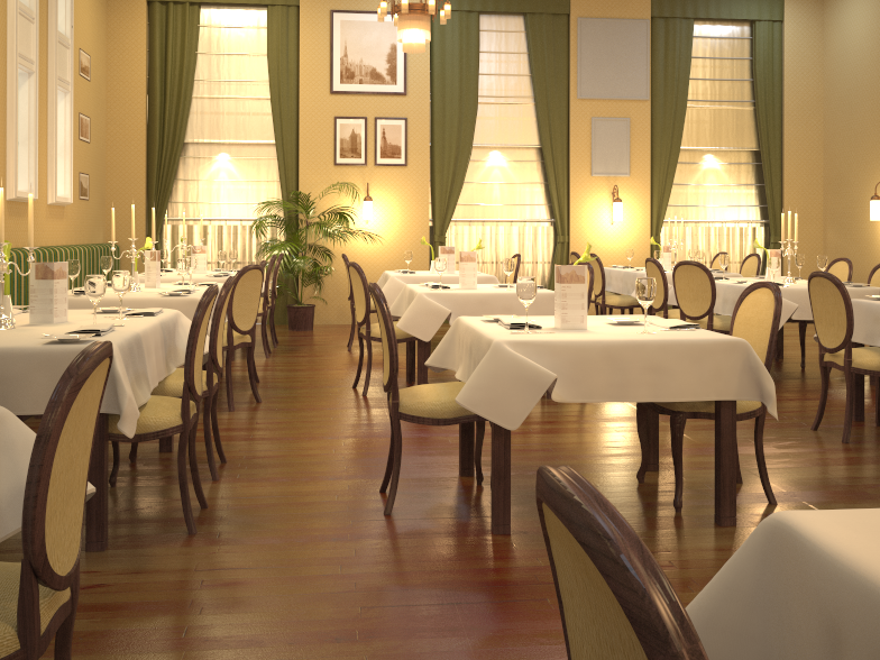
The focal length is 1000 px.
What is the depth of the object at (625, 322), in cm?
450.3
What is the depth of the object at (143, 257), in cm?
709.0
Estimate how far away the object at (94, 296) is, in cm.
422.1
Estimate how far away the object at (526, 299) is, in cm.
417.2
